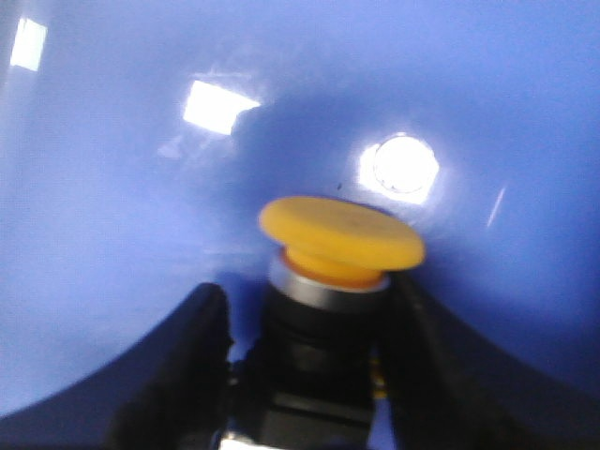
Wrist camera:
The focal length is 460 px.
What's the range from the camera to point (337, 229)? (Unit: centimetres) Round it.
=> 11 cm or so.
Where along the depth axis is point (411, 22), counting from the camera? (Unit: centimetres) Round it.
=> It's roughly 12 cm from the lens.
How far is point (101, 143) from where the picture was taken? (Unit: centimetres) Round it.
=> 13 cm or so.
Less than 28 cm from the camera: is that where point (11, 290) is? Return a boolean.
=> true
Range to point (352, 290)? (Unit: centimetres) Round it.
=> The depth is 10 cm.
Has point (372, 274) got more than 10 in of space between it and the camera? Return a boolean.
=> false
